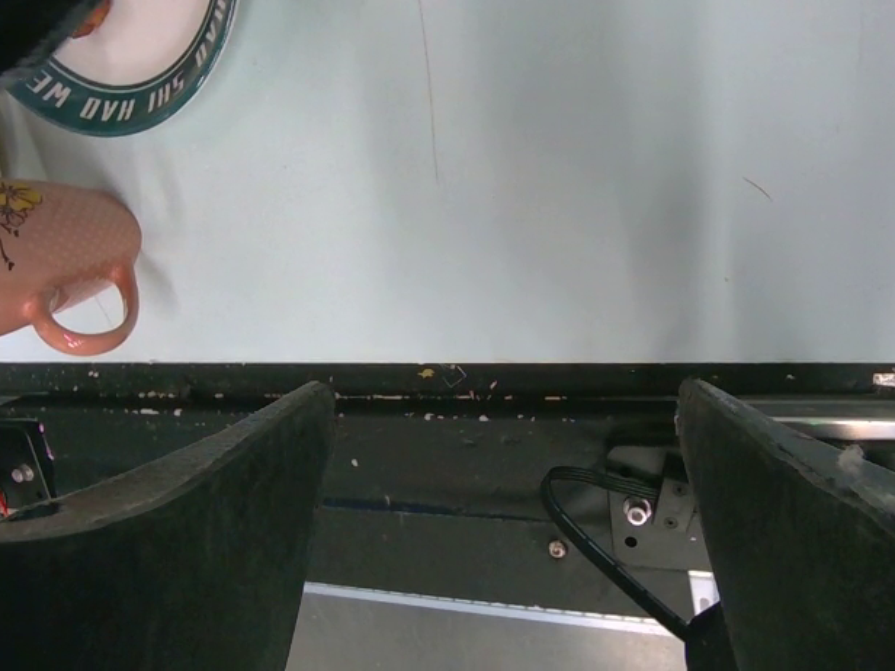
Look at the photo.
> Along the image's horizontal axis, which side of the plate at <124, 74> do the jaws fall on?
right
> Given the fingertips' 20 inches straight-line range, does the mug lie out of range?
no
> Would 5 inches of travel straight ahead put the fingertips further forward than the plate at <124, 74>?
no
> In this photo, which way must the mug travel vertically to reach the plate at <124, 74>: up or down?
up
